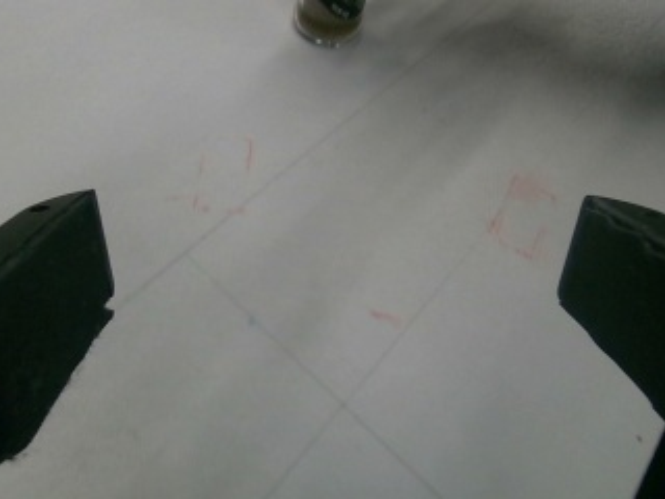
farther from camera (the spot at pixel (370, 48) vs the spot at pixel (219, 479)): spot at pixel (370, 48)
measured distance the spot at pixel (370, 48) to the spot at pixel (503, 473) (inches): 9.0
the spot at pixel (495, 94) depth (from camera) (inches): 10.6
